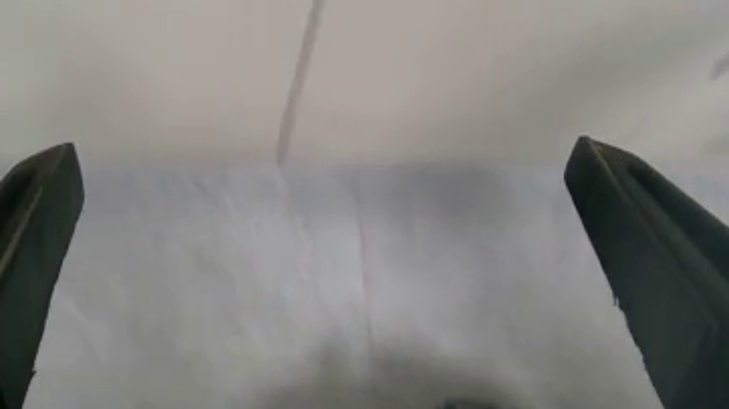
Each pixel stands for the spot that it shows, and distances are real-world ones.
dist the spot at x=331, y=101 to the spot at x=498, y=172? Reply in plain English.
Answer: Just about 0.391 m.
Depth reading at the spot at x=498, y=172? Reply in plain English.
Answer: I'd say 0.988 m.
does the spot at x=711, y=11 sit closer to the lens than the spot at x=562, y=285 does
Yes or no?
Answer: Yes
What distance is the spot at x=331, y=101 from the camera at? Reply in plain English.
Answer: The depth is 0.675 m.
